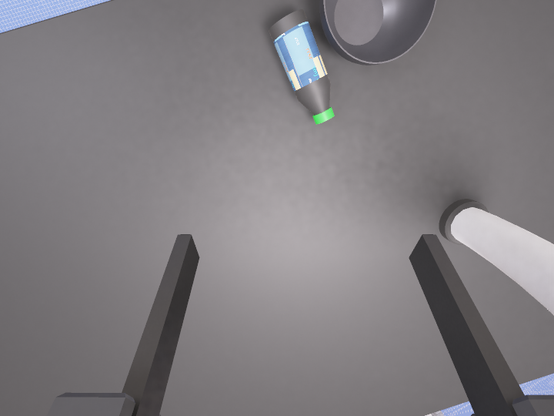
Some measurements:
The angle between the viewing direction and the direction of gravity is 21°.
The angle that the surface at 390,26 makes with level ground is 43°.
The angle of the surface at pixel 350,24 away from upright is 90°.
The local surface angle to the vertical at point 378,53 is 35°.
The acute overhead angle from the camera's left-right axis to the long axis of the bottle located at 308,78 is 64°.
